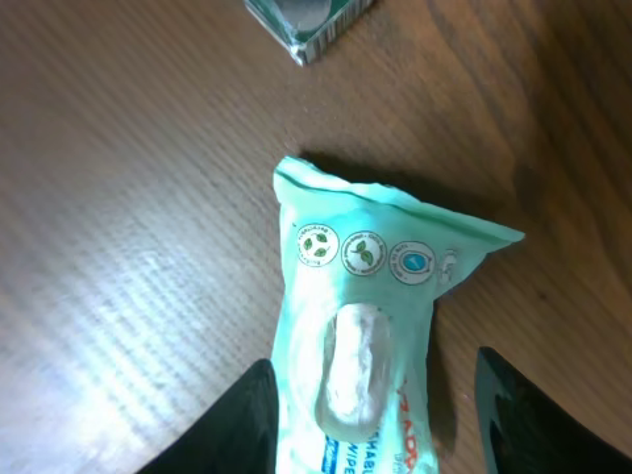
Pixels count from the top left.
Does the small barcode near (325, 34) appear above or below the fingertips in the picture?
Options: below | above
above

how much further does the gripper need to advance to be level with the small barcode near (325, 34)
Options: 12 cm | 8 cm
8 cm

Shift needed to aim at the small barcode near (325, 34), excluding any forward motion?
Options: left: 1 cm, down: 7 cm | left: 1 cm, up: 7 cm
left: 1 cm, up: 7 cm

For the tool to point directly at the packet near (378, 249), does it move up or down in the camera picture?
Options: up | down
up

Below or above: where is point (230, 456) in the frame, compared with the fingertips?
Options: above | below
below

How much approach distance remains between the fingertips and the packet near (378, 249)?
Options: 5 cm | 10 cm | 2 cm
5 cm

